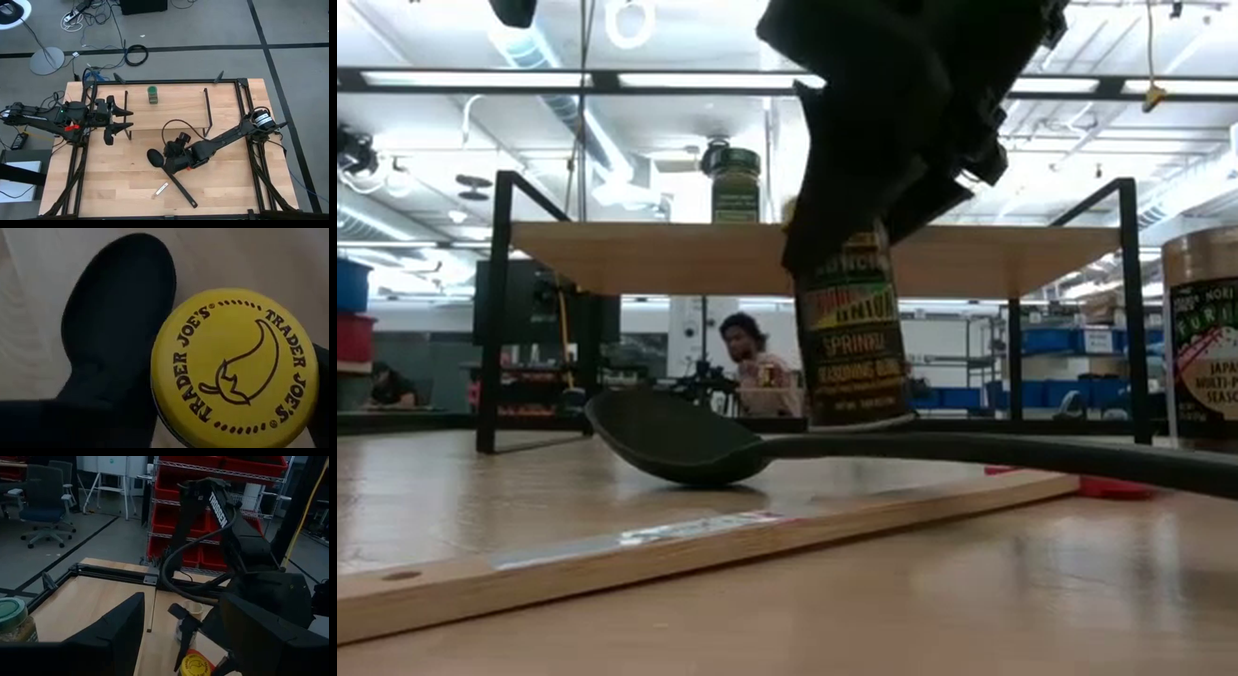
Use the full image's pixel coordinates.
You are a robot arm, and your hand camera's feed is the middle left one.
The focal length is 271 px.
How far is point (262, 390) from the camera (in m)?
0.077
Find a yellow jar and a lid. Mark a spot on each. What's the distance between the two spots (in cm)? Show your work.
Yellow jar: at (233, 366), depth ≈ 7.9 cm
Lid: at (206, 328), depth ≈ 8.4 cm
Gap across the image ≈ 1.3 cm
Depth gap = 8.4 - 7.9 = 0.5 cm
Straight-line distance = √(gap across the image² + depth gap²) = √(1.3² + 0.5²) = 1.4 cm
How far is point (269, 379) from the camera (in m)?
0.078
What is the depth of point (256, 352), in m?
0.081
